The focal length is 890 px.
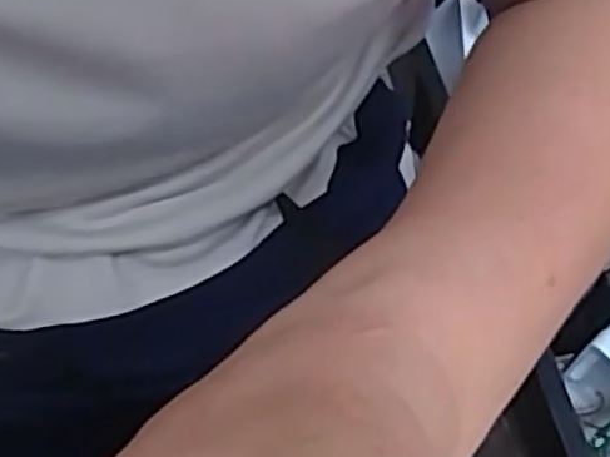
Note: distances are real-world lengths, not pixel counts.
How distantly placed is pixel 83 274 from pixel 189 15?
135 millimetres

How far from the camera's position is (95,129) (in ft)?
0.834

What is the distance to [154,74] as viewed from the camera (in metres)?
0.238

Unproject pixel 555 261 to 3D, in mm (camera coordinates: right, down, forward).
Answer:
(59, 8, 208)

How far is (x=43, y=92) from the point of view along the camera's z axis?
23.8 cm

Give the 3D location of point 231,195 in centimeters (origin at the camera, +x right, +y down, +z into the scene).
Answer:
(-2.8, -1.2, 33.5)

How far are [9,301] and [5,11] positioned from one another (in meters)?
0.138

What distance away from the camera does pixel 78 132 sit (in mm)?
255

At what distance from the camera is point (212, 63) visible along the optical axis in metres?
0.243

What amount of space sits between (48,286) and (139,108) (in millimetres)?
111

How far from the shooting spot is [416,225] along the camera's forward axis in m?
0.192

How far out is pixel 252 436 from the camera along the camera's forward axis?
0.428 feet

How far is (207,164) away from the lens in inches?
12.17

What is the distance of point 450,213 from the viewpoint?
0.645 ft

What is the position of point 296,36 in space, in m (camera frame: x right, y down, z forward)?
(-0.002, -0.052, 0.248)

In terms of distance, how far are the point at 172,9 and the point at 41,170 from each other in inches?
3.00
